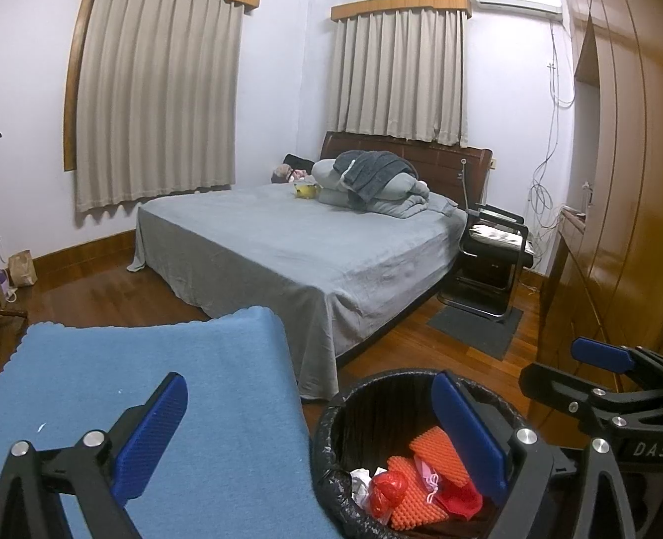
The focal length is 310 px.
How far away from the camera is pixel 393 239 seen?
1424 millimetres

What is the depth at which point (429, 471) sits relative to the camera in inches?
15.11

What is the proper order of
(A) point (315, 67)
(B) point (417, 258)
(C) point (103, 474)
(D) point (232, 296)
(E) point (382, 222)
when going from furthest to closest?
(A) point (315, 67)
(E) point (382, 222)
(B) point (417, 258)
(D) point (232, 296)
(C) point (103, 474)

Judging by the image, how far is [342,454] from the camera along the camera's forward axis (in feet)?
1.41

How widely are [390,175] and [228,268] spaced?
1.16 metres

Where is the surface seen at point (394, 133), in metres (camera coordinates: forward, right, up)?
(2.606, 0.601, 1.270)

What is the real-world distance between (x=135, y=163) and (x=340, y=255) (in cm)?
200.9

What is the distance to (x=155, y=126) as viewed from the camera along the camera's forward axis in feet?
6.61

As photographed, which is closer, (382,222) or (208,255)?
(208,255)

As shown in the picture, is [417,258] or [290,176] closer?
[417,258]

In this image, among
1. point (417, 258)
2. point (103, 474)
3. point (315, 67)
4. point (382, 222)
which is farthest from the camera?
point (315, 67)

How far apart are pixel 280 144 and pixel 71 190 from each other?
2.25m

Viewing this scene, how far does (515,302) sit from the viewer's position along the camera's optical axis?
196.5cm

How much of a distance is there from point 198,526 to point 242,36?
3.41 metres

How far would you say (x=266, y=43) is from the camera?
2518 mm

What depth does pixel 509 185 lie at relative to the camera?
2.16 metres

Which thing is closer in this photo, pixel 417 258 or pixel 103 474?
pixel 103 474

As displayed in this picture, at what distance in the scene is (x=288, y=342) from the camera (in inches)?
42.31

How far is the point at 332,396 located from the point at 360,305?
13.57 inches

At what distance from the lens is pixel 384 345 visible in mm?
1392

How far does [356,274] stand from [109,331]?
80.4 cm

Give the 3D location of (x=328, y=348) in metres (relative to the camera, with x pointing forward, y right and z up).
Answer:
(0.968, -0.009, -0.256)

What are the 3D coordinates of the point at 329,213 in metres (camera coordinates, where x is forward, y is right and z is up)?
(1.843, -0.009, 0.342)
